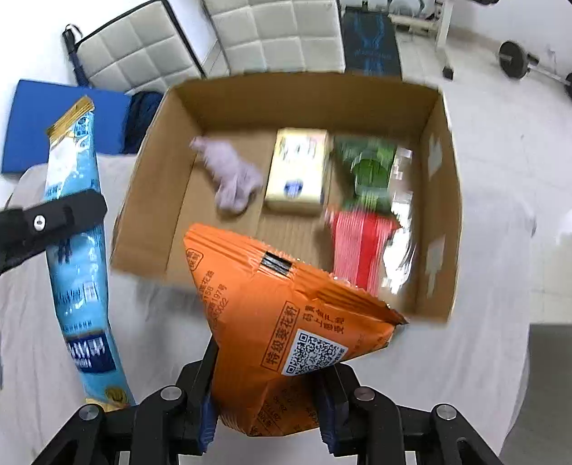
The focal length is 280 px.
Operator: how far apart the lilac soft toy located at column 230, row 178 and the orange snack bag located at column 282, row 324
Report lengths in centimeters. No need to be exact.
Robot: 28 centimeters
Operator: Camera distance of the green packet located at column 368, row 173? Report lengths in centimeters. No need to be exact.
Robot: Roughly 30 centimeters.
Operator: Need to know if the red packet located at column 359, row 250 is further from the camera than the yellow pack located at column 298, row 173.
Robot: nope
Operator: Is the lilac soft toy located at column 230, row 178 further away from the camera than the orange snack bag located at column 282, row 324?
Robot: yep
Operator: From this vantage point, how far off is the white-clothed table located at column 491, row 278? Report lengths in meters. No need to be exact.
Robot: Roughly 0.29 meters from the viewpoint.
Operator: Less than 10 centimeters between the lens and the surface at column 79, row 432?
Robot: yep
